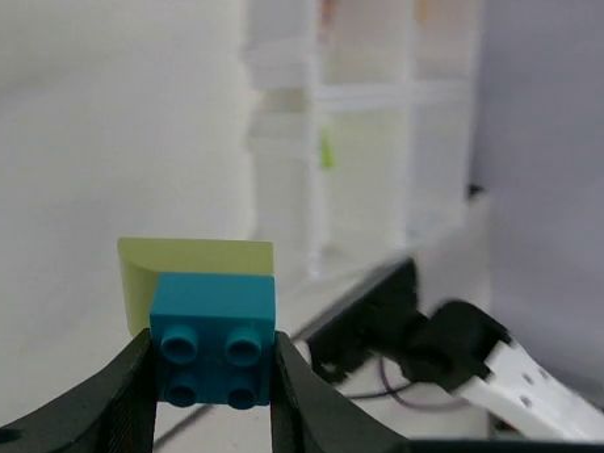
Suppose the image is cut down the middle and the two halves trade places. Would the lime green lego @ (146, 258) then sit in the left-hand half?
no
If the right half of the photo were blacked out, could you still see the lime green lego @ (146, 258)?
yes
